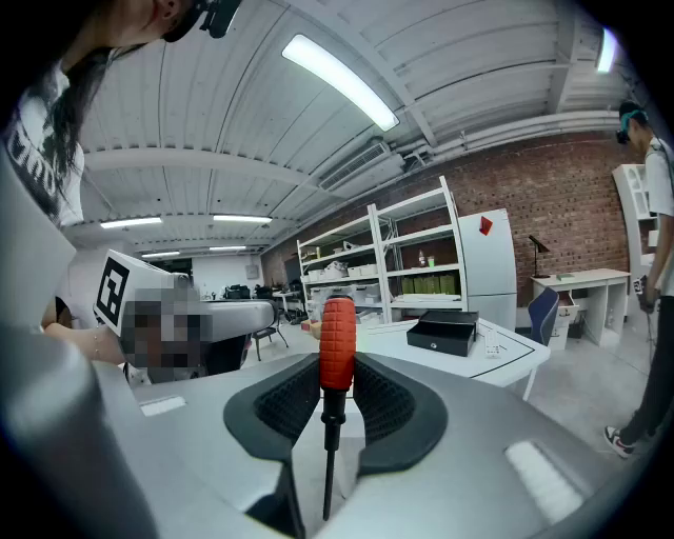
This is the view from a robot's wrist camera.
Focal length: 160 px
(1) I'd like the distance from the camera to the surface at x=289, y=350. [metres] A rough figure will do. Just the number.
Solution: 2.5
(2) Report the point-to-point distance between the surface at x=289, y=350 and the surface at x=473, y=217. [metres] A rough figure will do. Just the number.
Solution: 3.1
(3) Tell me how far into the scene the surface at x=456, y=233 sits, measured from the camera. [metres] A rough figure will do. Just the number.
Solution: 1.4
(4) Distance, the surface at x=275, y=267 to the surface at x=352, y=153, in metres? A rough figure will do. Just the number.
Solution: 4.8
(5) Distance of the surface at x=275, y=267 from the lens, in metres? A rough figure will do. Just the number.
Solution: 5.8
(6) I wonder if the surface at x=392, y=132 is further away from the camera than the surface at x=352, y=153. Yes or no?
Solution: no
